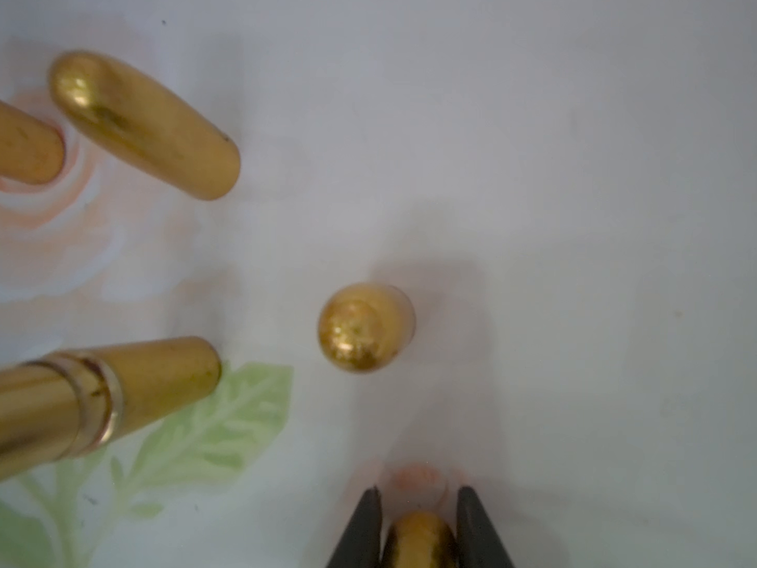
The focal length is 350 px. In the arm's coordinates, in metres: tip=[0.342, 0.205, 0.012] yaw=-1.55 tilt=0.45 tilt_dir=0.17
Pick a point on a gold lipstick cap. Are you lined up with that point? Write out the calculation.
Gold lipstick cap: at (420, 555)
Spot straight below the gripper: (420, 502)
Offset right in the image ≈ 0.002 m
Offset up in the image ≈ -0.002 m
Image right, in the arm's axes = (cos(yaw), sin(yaw)) = (cos(-1.55), sin(-1.55)) = (0.021, -1.000)
Image up, in the arm's axes = (-sin(yaw), cos(yaw)) = (1.000, 0.021)
Move = offset right * image right + offset up * image up = 0.002 * (0.021, -1.000) + (-0.002) * (1.000, 0.021) = (-0.002, -0.002) m
Goal = tip + move = (0.342, 0.205) + (-0.002, -0.002) = (0.340, 0.203) m
Distance to move = sqrt((-0.002)^2 + (-0.002)^2) = 0.003 m
Lined up (within 0.02 m)? 0.003 < 0.02, so yes
